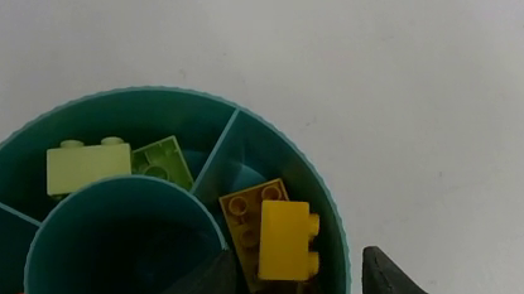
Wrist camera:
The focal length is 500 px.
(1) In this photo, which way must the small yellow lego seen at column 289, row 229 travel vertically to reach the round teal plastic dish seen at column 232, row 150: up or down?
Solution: Up
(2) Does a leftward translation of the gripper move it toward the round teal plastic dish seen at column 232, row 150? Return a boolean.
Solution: True
